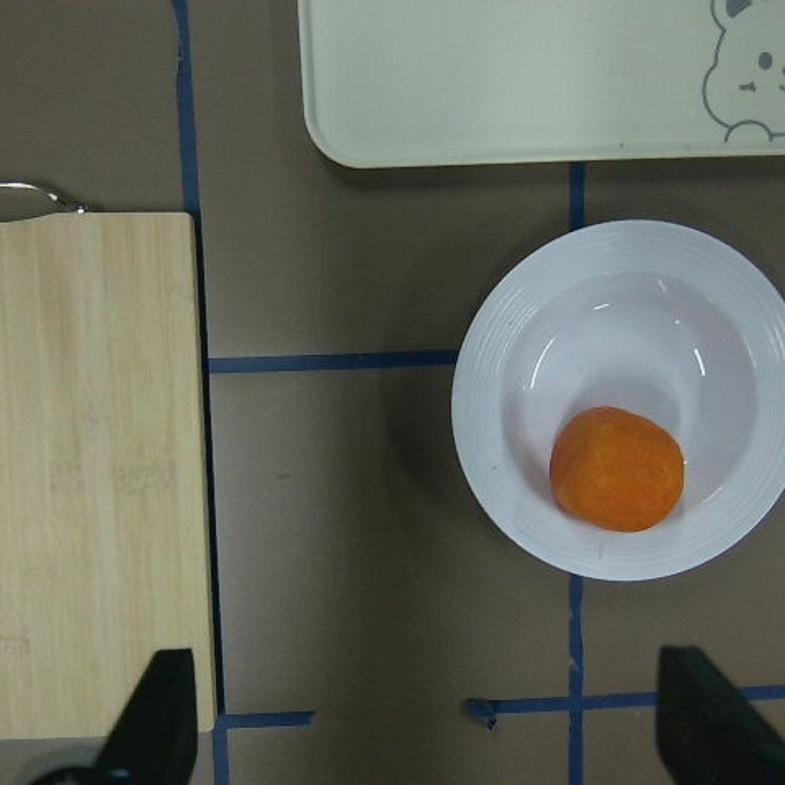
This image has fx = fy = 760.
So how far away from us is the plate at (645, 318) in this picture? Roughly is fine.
Approximately 48 centimeters.
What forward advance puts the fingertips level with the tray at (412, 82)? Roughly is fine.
Looks like 33 centimeters.
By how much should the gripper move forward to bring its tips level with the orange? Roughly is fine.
Estimated 27 centimeters.
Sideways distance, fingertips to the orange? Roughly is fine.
Looks like 13 centimeters right.
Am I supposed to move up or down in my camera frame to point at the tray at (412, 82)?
Move up in the image.
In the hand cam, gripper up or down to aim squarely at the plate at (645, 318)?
Nudge it up.
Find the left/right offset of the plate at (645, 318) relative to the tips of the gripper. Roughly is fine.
Around 17 centimeters right.
